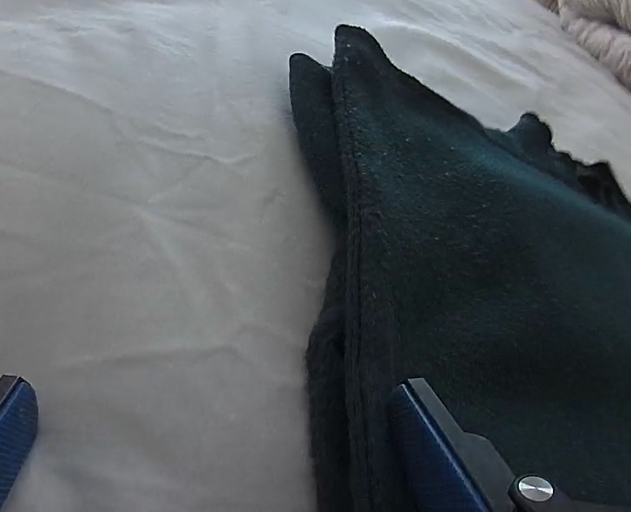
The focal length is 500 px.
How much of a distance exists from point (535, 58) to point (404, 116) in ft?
1.740

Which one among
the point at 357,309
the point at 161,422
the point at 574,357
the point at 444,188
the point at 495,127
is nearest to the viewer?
the point at 161,422

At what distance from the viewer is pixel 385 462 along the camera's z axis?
0.375ft

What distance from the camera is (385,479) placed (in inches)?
4.38

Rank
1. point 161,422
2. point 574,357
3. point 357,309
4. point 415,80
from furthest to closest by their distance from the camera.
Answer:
point 415,80
point 574,357
point 357,309
point 161,422

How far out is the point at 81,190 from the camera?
0.148 meters

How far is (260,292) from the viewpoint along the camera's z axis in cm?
15.4

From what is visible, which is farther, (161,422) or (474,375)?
(474,375)

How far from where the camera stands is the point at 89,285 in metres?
0.129

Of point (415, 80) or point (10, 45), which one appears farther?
point (415, 80)

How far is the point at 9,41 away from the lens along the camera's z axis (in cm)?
18.2

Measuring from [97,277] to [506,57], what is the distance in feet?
1.839

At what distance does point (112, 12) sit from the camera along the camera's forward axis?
0.238 meters

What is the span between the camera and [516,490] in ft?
0.253

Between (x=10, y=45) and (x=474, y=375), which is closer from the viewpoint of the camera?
(x=474, y=375)

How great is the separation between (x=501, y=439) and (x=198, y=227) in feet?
0.385

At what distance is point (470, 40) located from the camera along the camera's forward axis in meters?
0.521

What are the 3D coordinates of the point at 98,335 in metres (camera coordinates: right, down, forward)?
(-0.056, 0.021, 0.122)

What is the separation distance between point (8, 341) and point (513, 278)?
17.1 cm

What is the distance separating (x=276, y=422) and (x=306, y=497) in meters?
0.022

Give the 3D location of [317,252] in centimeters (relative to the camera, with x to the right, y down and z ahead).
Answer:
(0.1, -0.1, 17.6)

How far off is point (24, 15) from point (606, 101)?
828mm

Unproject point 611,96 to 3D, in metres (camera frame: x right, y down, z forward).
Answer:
(0.558, -0.279, 0.781)
